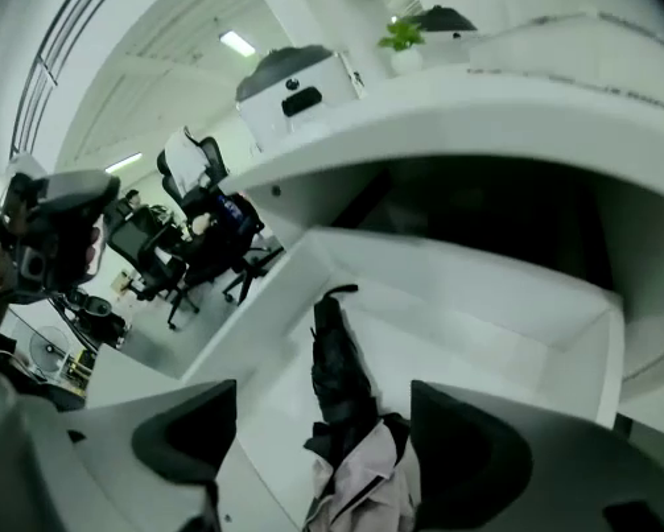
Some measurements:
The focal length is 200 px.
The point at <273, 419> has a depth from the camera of 19 cm.
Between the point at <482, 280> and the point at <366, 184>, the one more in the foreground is the point at <482, 280>.
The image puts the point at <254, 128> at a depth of 77 cm.
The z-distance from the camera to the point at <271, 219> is 26 cm.
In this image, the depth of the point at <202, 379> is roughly 20 cm.
